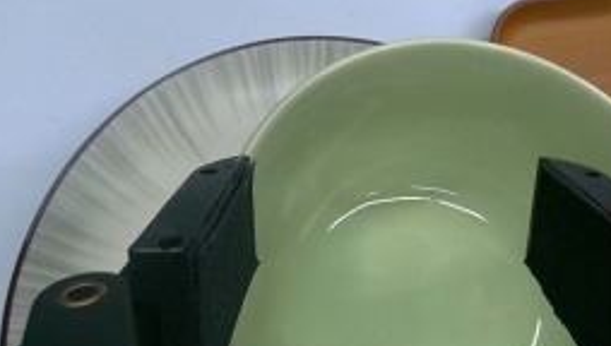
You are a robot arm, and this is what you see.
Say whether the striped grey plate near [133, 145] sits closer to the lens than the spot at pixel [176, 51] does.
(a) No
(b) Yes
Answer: (b) Yes
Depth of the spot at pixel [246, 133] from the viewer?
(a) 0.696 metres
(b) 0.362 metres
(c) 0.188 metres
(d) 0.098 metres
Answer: (c) 0.188 metres
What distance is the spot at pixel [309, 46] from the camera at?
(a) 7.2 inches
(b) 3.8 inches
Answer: (a) 7.2 inches
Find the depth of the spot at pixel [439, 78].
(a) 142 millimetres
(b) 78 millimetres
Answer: (a) 142 millimetres
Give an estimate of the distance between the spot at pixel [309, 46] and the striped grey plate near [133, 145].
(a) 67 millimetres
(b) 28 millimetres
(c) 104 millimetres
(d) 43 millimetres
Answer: (a) 67 millimetres
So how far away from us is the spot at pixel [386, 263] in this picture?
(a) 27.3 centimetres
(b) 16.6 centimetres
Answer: (b) 16.6 centimetres
